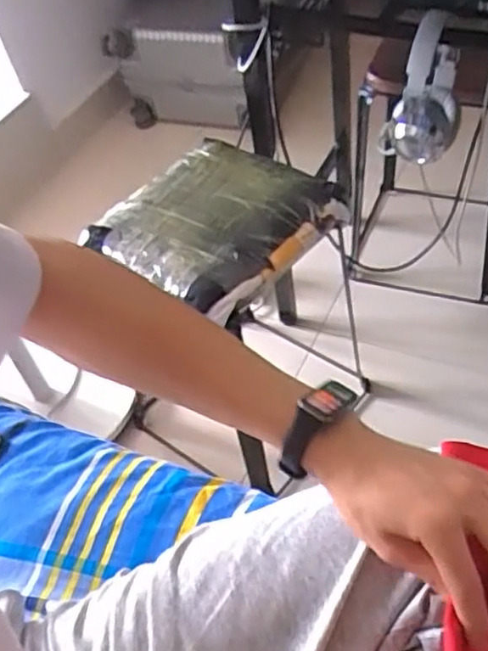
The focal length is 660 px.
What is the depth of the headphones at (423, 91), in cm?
95.3
